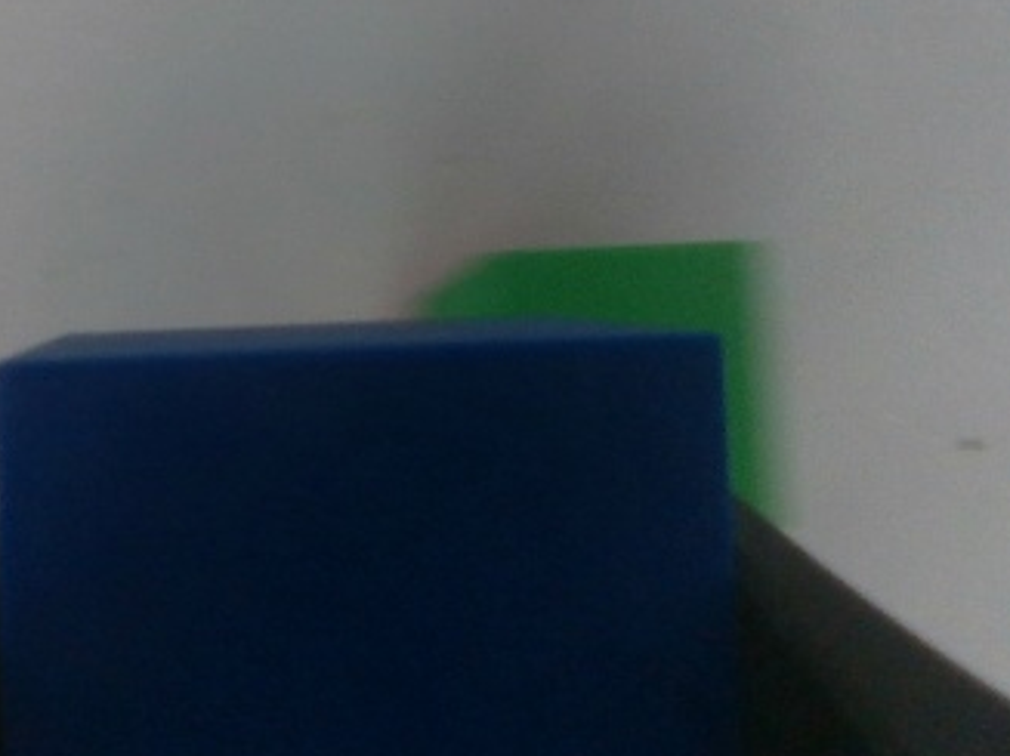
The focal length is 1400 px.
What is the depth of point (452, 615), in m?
0.098
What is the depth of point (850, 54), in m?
0.362
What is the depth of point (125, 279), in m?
0.321
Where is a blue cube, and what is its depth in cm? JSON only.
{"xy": [366, 529], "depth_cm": 9.8}
